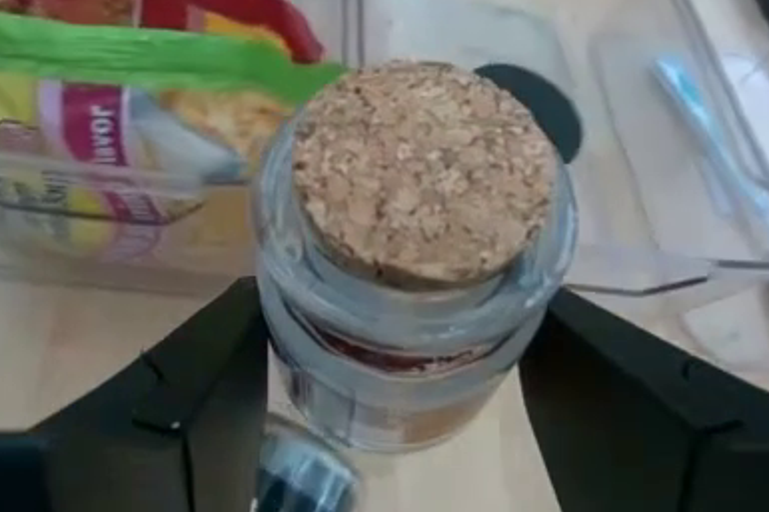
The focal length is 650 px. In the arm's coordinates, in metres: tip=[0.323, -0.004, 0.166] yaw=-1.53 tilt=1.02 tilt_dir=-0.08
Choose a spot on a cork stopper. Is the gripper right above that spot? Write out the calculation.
Cork stopper: pixel (424, 189)
Spot straight below the gripper: (388, 302)
Offset right in the picture ≈ -0.008 m, ignoring height (the point only appears right of the landing spot because of the viewpoint)
Offset up in the picture ≈ -0.010 m, ignoring height (the point only appears above the landing spot because of the viewpoint)
Picture right, in the arm's axes = (cos(yaw), sin(yaw)) = (cos(-1.53), sin(-1.53)) = (0.041, -0.999)
Picture up, in the arm's axes = (-sin(yaw), cos(yaw)) = (0.999, 0.041)
Move = offset right × picture right + offset up × picture up = -0.008 × (0.041, -0.999) + (-0.010) × (0.999, 0.041) = (-0.010, 0.008) m
Target = tip + move = (0.323, -0.004) + (-0.010, 0.008) = (0.313, 0.004) m
Length of the move = √((-0.010)² + 0.008²) = 0.013 m
Lined up (within 0.02 m)? 0.013 < 0.02, so yes
